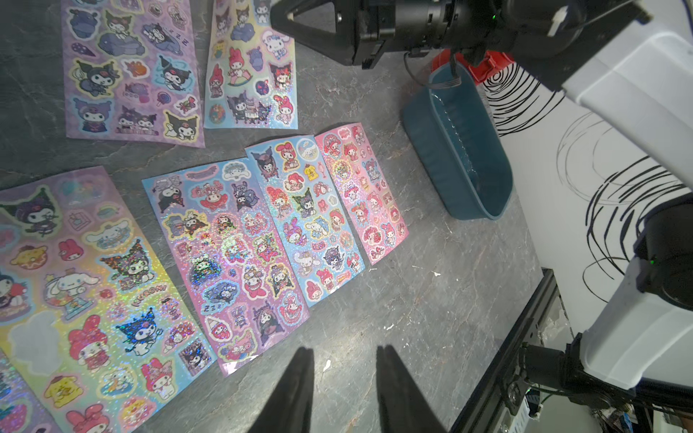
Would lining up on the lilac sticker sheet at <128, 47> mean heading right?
no
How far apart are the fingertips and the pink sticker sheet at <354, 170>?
9.8 in
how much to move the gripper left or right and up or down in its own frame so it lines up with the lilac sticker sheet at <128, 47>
left: 7.2 in, up: 4.6 in
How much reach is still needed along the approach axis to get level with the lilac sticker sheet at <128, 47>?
7.2 in
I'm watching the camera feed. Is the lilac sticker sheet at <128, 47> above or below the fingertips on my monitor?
above
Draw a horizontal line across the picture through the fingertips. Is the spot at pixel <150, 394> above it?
no
